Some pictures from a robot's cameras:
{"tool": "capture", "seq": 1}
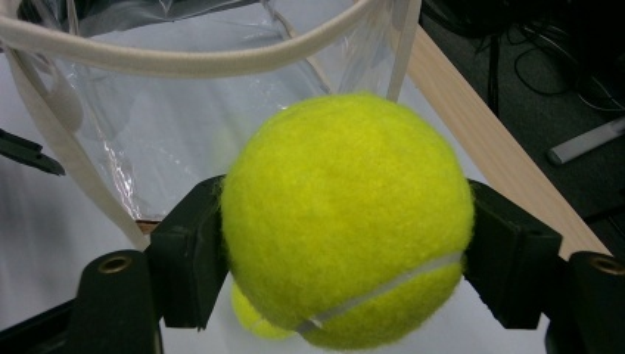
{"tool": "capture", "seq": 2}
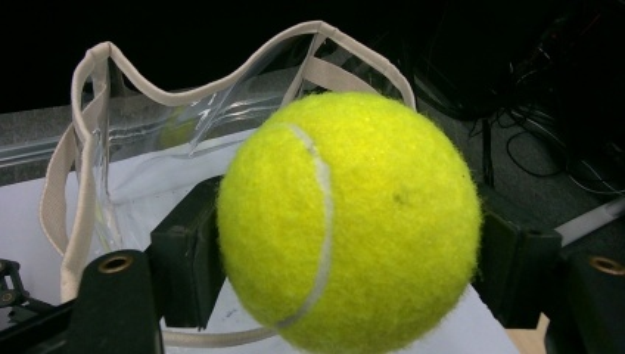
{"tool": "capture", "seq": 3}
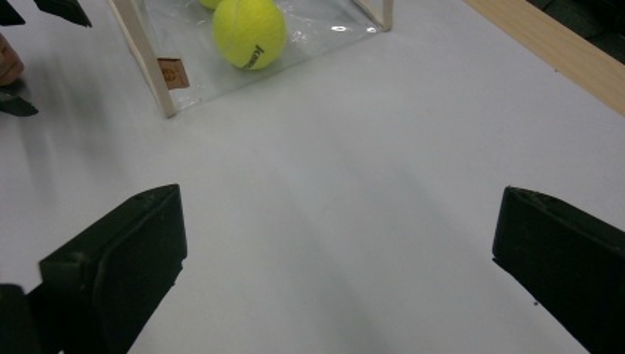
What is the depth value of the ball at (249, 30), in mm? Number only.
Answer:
266
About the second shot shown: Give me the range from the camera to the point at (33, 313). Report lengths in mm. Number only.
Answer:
210
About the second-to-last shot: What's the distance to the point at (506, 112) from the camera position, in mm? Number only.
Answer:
1649
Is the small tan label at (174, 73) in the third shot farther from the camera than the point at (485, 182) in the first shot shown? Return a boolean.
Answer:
false
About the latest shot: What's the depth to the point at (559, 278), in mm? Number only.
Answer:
72
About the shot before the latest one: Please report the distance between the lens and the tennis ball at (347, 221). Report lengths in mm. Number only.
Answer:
60
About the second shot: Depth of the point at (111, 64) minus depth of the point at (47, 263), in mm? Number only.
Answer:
-94
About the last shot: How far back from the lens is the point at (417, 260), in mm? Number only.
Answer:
223
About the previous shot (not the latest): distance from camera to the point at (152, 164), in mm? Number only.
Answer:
397
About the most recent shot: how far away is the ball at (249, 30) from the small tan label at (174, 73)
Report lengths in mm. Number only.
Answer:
71
